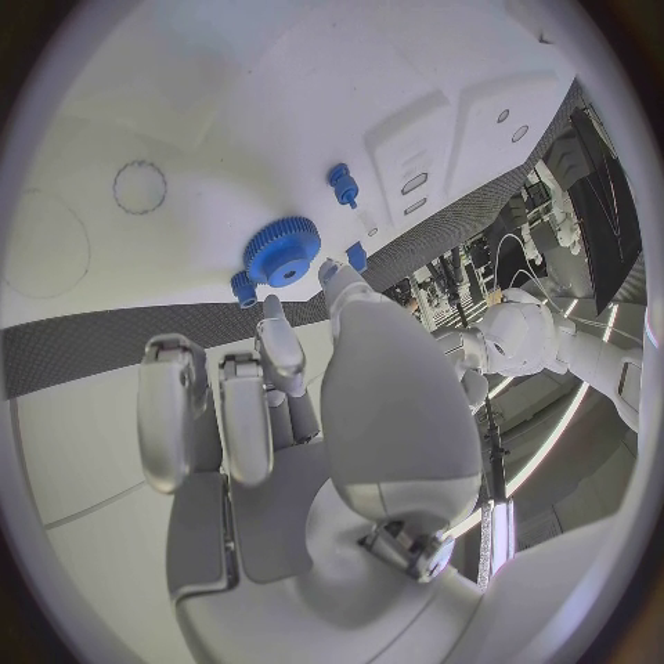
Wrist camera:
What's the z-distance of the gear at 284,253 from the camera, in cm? 12.9
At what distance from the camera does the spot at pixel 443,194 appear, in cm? 16.4
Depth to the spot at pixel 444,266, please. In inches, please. 25.8
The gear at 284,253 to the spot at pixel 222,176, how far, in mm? 65
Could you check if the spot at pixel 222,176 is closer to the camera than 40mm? no
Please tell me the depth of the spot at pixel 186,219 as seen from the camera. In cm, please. 7.5
